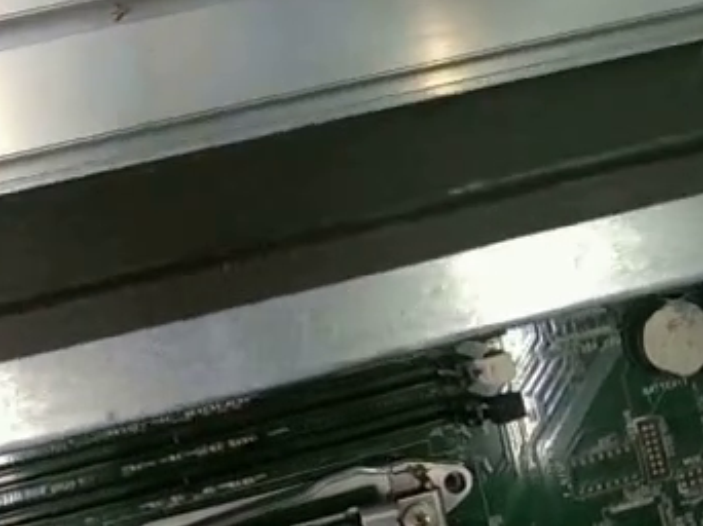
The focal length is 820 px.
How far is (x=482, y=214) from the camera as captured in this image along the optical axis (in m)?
0.065

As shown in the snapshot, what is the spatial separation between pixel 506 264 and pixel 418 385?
0.152m

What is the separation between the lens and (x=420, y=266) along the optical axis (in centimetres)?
6.4

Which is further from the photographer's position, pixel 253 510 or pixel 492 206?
pixel 253 510

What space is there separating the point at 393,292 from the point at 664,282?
0.022m

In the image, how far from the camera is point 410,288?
0.063 meters

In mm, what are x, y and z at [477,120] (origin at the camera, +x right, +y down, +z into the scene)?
(9, -11, 63)

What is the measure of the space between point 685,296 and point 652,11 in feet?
0.300

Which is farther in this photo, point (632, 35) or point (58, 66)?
point (632, 35)

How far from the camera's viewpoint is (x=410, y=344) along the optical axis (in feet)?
0.208

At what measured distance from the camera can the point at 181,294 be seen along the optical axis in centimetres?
6.0

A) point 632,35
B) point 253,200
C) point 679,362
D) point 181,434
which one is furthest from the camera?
point 632,35

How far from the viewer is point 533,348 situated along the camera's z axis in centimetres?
22.4

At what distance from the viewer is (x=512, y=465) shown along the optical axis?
221mm

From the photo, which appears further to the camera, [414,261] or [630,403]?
[630,403]

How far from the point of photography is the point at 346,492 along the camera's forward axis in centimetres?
21.0

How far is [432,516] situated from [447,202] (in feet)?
0.536

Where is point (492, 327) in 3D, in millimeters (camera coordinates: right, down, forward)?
(11, 5, 65)

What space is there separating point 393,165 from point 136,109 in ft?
0.608

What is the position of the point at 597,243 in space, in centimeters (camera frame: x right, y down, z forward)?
(1.9, -0.2, 6.7)

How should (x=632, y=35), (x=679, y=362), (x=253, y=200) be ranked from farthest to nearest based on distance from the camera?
(x=632, y=35) > (x=679, y=362) > (x=253, y=200)

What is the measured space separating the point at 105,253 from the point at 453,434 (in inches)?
6.80

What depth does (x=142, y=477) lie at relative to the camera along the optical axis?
201 millimetres
